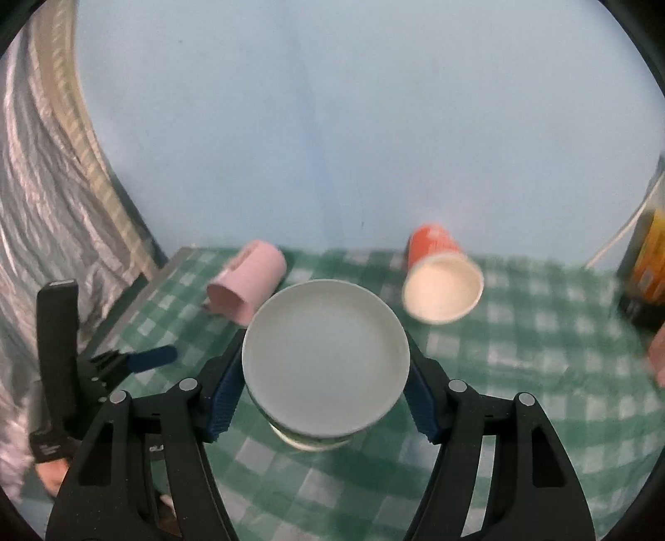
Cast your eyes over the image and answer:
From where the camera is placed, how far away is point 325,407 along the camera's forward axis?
73mm

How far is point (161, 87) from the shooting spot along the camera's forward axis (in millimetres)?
269

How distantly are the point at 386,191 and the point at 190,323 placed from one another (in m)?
0.320

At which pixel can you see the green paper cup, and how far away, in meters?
(326,358), 0.084 meters

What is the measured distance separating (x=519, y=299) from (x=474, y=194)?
0.468 feet

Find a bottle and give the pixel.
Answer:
[648, 258]

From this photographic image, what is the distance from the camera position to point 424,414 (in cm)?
7.1

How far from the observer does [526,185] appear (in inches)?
8.74

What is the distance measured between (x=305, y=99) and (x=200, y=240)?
363 millimetres

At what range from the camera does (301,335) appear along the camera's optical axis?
0.089 metres

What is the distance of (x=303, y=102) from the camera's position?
0.831 ft

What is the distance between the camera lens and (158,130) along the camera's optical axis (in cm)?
33.0

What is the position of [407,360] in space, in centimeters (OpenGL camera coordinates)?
(3.0, -3.2, -8.3)

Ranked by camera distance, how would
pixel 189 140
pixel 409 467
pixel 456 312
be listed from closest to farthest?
pixel 409 467 → pixel 456 312 → pixel 189 140

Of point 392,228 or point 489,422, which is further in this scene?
point 392,228

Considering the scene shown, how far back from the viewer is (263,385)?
0.077 m

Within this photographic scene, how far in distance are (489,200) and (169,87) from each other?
1.591 ft

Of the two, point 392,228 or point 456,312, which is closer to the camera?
point 456,312

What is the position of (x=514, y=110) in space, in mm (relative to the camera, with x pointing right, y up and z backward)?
(203, 170, -173)
